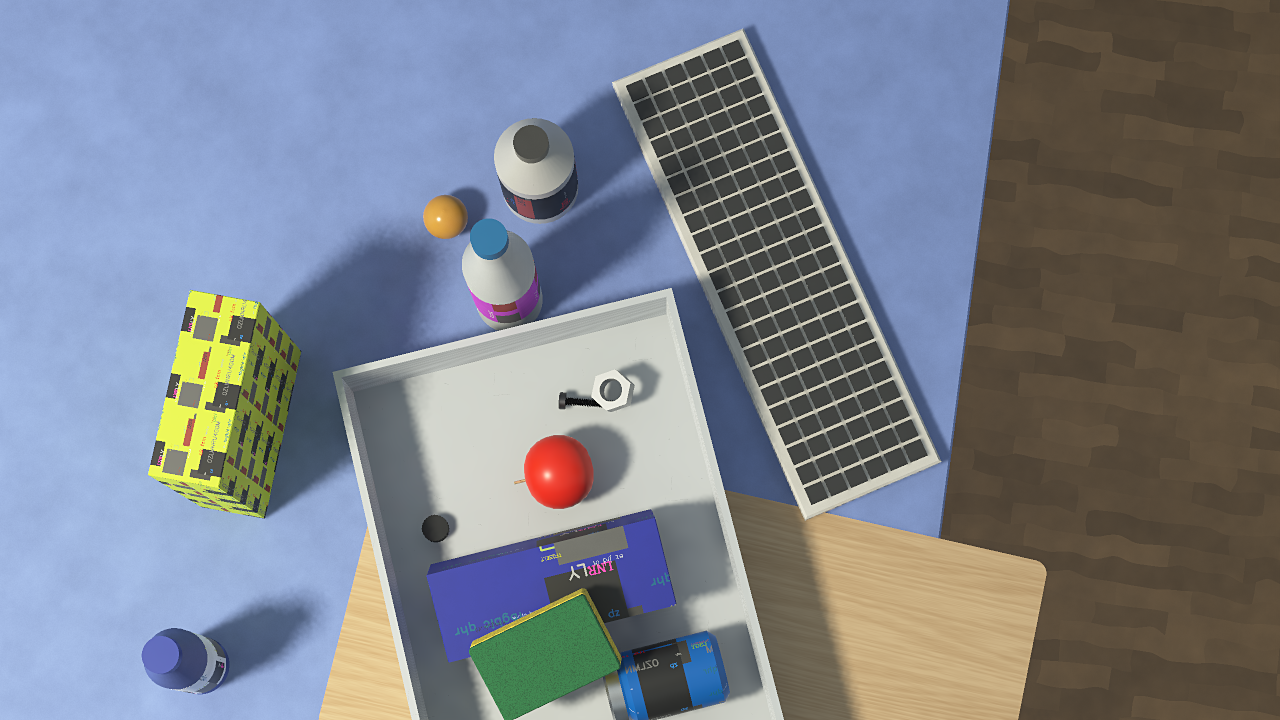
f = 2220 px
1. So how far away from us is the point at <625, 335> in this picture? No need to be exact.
2.0 m
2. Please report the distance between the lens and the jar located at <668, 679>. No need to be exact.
1.9 m
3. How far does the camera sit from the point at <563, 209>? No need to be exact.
2.0 m
